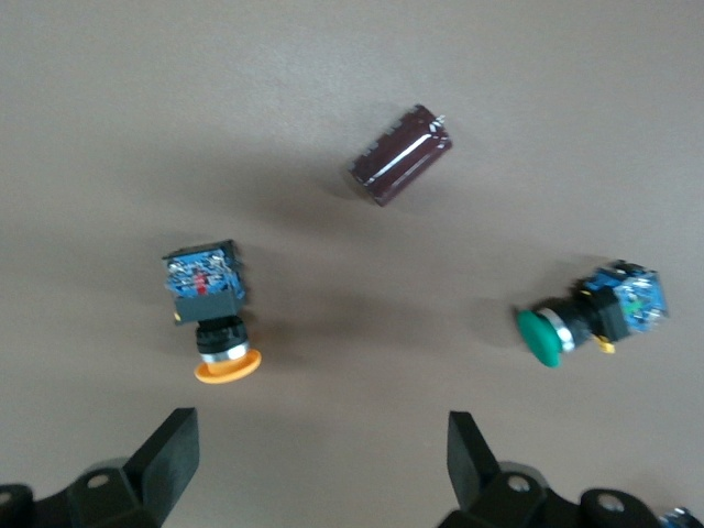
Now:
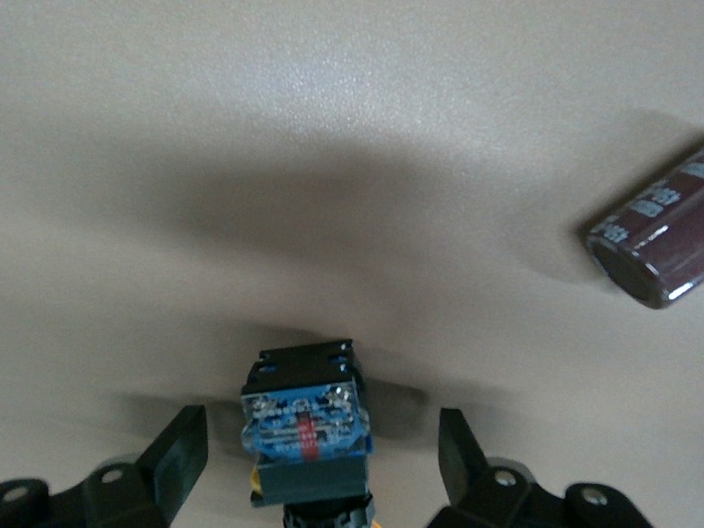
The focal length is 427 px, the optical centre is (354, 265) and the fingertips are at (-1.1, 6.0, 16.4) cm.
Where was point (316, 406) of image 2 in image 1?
[201, 264]
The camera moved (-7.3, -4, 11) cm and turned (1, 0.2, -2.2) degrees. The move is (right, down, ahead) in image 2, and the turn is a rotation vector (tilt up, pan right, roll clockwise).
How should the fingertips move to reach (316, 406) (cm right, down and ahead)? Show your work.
Match in image 1: (201, 264)
Lens distortion: small
Corrected for the turn = (201, 264) rotated by (-1, -0.2, 2.2) degrees = (199, 266)
Disparity in y = 266 - 406 = -140 px
Pixels from centre = 266 - 265 = 1 px
Depth = (focal length * move down - pixels from centre * move ahead) / disparity = (427 * (-4) - 1 * 11) / (-140) = (-1708 - 11) / (-140) = -1719 / (-140) = 12.3 cm
Right of the camera = (x - centre x) * depth / focal length = (316 - 354) * 12.3 / 427 = -1.1 cm
Down from the camera = (y - centre y) * depth / focal length = (406 - 265) * 12.3 / 427 = 4.1 cm
From the fingertips = (right, down, depth) - fingertips = (-1.1, 4.1, 12.3) - (-1.1, 6.0, 16.4) = (0.0, -1.9, -4.1) cm
Between the fingers? no
